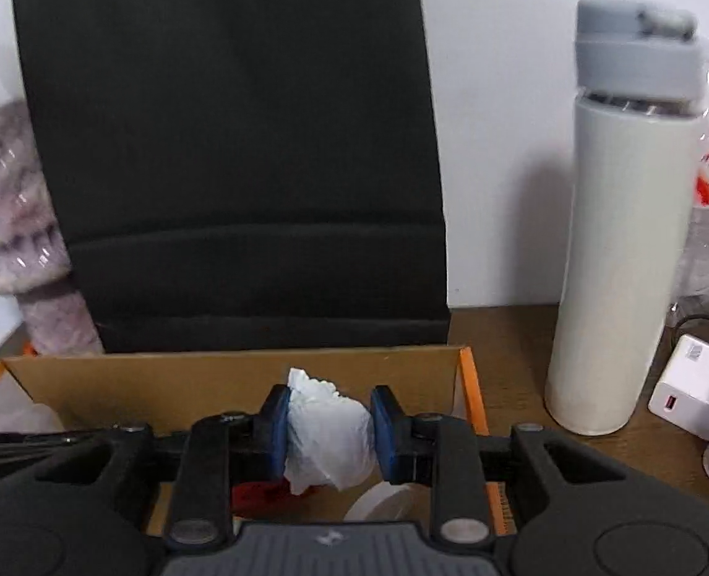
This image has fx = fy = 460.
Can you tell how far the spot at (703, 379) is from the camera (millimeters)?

226 millimeters.

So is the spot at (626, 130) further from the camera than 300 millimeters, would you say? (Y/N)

N.

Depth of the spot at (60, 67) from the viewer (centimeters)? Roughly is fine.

21 centimeters.

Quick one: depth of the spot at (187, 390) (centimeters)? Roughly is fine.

26 centimeters.

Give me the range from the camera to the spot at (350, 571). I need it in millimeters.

49 millimeters.

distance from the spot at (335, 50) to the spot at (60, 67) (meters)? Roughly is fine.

0.17 meters.

